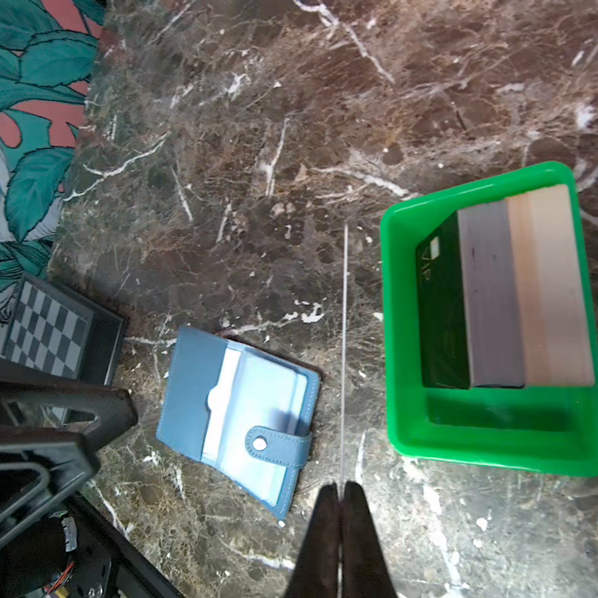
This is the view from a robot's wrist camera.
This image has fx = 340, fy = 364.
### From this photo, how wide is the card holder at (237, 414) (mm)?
About 103 millimeters.

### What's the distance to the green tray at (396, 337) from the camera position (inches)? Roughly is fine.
About 7 inches.

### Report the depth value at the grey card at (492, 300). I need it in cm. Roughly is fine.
About 16 centimeters.

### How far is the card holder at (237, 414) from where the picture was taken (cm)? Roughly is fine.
About 28 centimeters.

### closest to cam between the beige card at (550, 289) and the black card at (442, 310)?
The beige card.

